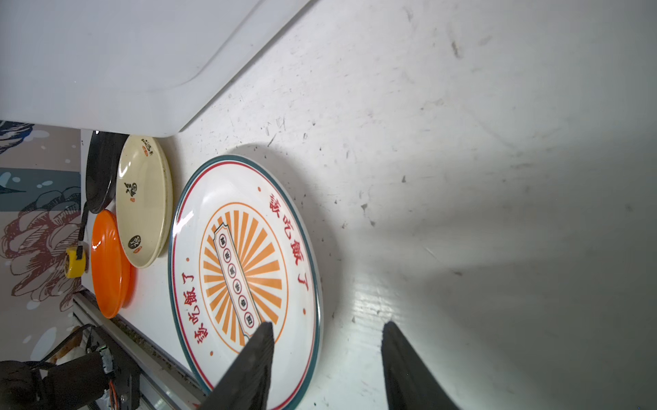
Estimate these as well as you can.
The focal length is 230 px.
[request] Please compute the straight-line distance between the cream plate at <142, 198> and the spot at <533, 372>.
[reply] 15.2 inches.
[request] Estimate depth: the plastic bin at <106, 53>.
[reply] 5.0 inches.
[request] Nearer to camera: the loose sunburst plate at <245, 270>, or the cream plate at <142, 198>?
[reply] The loose sunburst plate.
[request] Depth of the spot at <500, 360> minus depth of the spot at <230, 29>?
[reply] -1.7 inches.
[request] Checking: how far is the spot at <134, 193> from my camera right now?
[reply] 12.1 inches.
